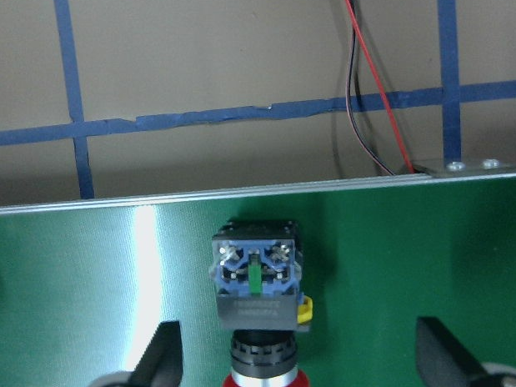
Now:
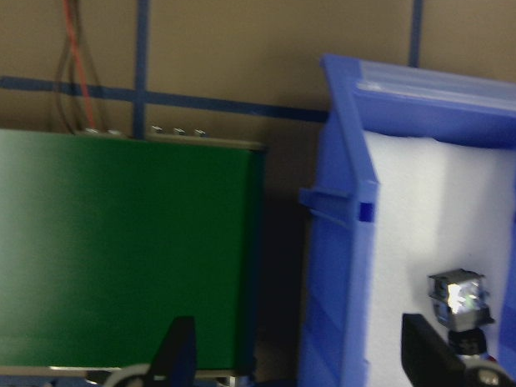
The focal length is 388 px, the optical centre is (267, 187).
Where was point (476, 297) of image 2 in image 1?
out of view
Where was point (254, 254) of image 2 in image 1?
out of view
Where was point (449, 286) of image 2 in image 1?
out of view
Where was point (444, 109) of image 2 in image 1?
out of view
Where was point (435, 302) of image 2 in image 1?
out of view
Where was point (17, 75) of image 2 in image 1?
[289, 100]
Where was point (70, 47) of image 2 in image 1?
[350, 48]
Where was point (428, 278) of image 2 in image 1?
out of view
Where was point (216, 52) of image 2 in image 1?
out of view
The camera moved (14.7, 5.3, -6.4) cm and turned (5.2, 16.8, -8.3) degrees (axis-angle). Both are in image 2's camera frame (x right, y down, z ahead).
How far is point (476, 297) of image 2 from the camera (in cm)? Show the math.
Same point in image 1: out of view, so can't triangulate
Depth by eye ≈ 30.1 cm
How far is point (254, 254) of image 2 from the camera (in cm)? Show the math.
Same point in image 1: out of view, so can't triangulate
Depth by eye ≈ 26.7 cm
